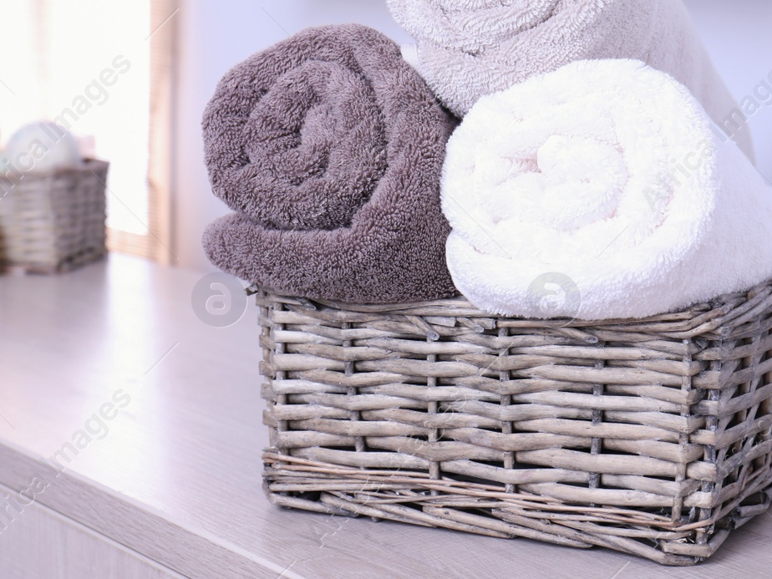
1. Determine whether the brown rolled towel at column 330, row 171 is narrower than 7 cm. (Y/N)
N
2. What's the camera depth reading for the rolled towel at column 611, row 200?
87.0 cm
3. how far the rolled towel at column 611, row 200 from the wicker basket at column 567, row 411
12.5 cm
